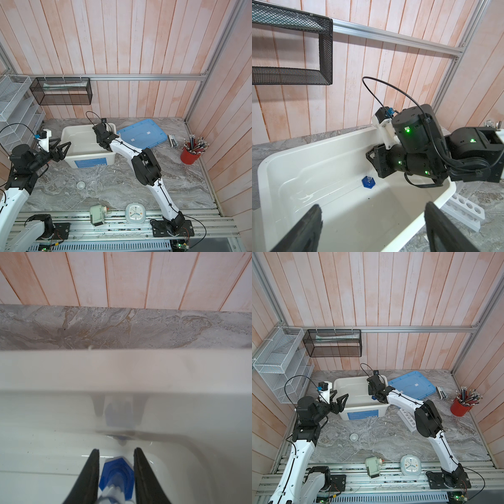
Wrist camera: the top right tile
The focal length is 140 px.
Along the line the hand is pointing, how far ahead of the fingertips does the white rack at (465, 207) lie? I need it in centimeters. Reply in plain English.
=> Along the tool axis, the white rack at (465, 207) sits beyond the tool tip by 20.3 cm.
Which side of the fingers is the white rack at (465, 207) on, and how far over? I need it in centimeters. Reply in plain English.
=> The lateral move that lines the hand up with the white rack at (465, 207) is 26.9 cm to the right.
